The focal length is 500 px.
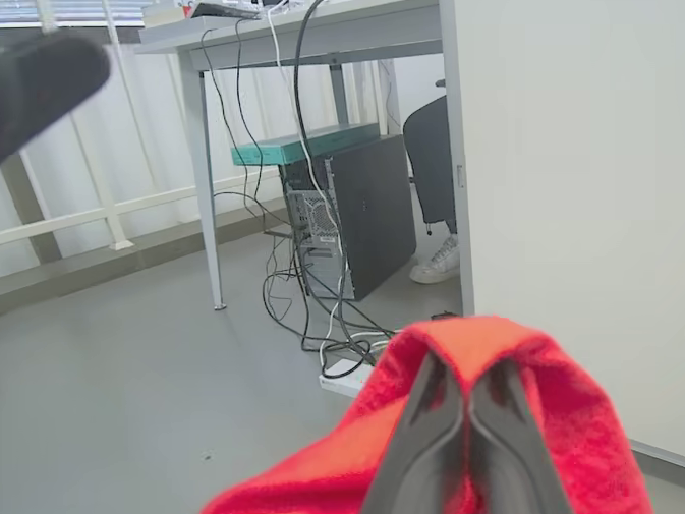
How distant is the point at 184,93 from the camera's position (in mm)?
1619

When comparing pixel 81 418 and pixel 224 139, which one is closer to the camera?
pixel 81 418

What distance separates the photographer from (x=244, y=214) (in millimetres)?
2745

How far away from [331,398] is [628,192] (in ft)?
2.559

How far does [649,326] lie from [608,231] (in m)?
0.151

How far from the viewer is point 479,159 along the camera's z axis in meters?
0.765

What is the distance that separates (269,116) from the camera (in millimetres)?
2886

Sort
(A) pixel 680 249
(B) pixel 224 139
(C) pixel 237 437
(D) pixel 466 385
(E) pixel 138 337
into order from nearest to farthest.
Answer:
(D) pixel 466 385 → (A) pixel 680 249 → (C) pixel 237 437 → (E) pixel 138 337 → (B) pixel 224 139

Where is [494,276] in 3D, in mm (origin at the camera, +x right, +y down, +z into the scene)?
(252, 31, 813)

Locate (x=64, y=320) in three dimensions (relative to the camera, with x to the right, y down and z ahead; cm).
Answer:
(-92.7, 22.4, 193.8)

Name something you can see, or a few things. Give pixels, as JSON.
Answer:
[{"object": "clothing", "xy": [582, 445]}]

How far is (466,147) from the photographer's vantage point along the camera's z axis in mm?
774

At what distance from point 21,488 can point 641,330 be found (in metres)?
1.170

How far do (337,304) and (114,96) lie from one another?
1.482 metres

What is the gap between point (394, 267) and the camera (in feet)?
6.172

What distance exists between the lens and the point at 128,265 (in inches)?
93.35

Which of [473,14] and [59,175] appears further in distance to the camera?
[59,175]

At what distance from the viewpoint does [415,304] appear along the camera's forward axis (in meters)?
1.568
